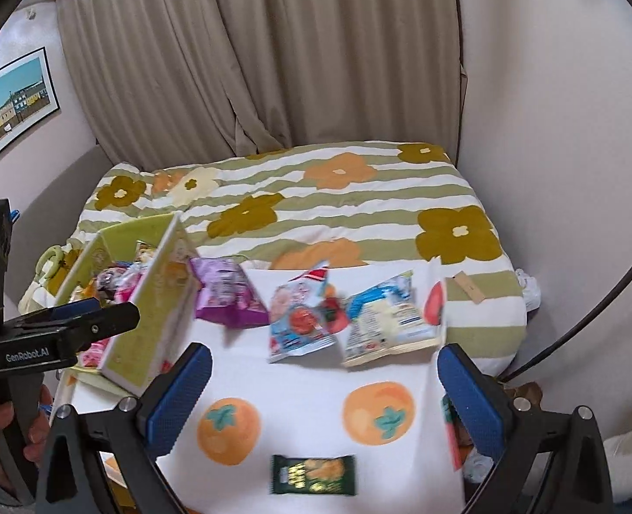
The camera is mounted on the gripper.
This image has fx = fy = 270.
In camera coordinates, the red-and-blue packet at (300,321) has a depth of 31cm.
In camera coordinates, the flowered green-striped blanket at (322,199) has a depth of 95cm.
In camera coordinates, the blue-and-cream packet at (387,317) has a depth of 31cm.
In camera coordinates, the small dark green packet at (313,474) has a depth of 23cm.
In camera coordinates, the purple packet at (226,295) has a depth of 37cm.
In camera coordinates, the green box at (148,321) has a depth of 34cm.
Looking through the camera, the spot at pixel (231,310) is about 37cm away.
